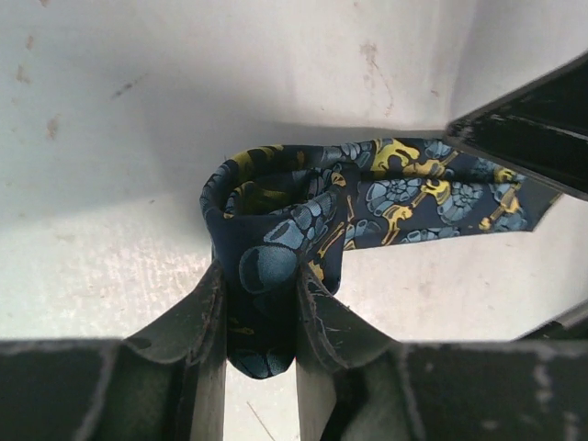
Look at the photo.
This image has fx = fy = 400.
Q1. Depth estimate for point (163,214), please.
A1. Approx. 17.6cm.

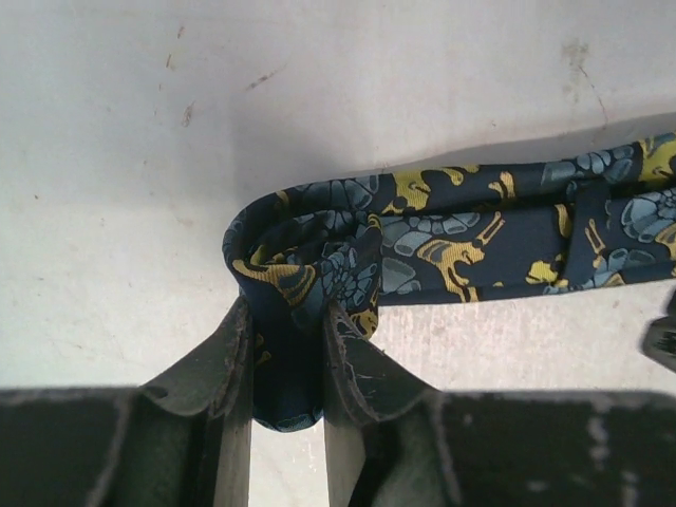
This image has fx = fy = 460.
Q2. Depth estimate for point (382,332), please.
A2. Approx. 21.7cm.

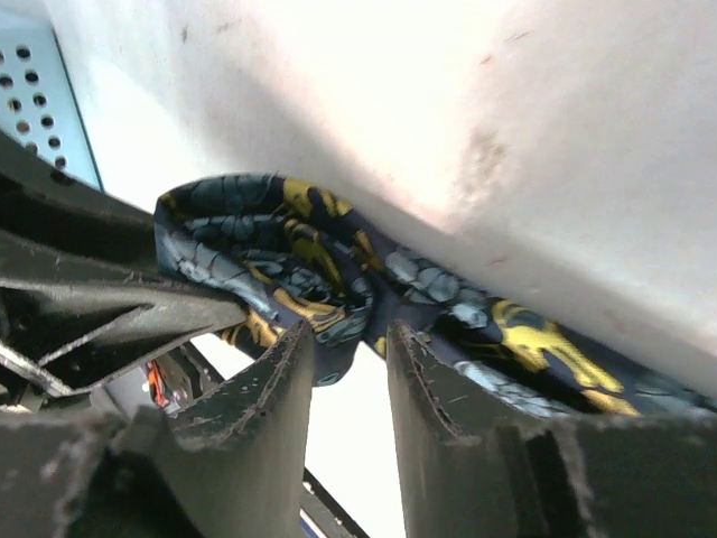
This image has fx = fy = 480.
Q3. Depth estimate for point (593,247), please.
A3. Approx. 12.3cm.

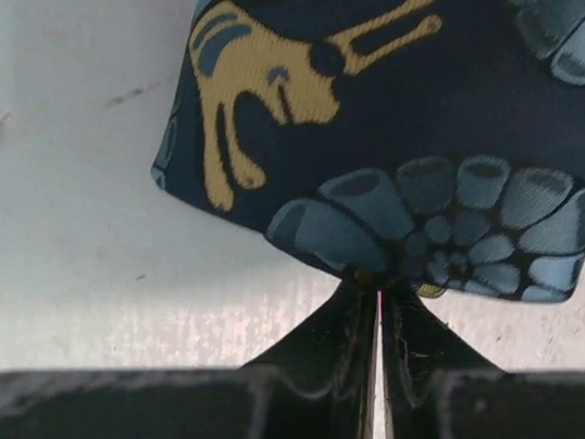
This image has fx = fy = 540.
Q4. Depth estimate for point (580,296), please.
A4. Approx. 18.0cm.

